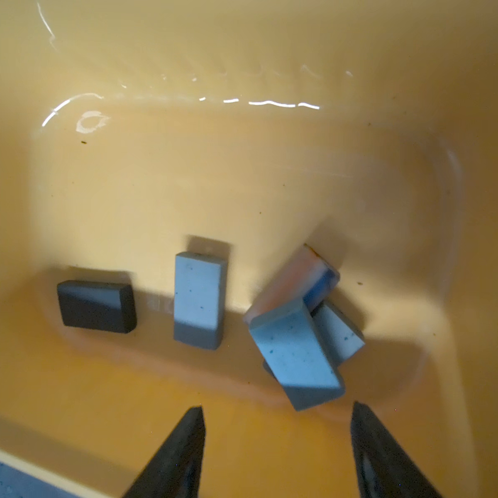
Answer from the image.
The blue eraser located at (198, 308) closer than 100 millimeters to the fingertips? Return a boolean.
true

